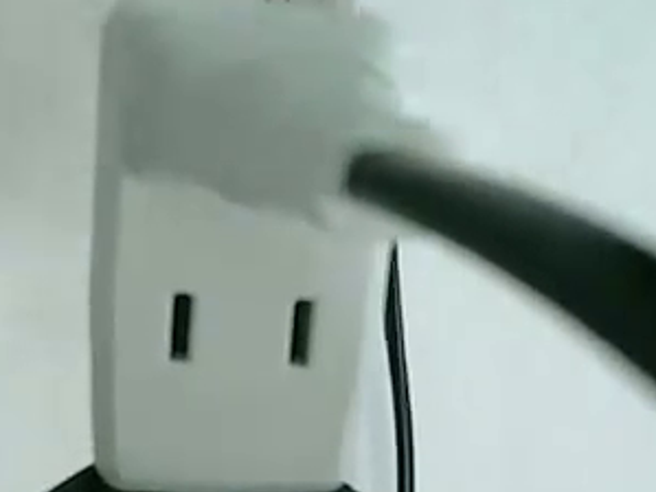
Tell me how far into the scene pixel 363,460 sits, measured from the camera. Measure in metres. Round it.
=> The camera is 0.20 m from pixel 363,460.
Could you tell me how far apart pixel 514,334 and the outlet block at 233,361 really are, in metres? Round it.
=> ~0.12 m
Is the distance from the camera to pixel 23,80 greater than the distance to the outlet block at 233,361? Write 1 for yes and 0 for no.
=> 1
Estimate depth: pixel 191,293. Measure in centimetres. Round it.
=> I'd say 10 cm.
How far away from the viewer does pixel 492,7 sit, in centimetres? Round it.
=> 20 cm, roughly.
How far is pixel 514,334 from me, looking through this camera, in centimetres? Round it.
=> 21 cm, roughly.
